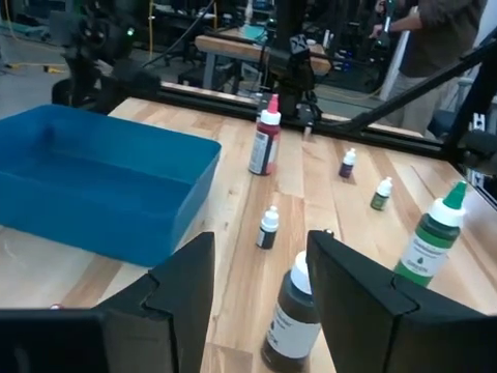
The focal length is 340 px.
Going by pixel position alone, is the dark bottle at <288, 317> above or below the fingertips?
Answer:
below
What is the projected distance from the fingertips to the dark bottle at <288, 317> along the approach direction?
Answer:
8.2 cm
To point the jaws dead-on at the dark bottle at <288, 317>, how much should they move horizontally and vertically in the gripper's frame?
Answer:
2.6 cm right, then 9.9 cm down
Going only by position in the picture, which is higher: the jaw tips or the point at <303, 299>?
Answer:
the jaw tips
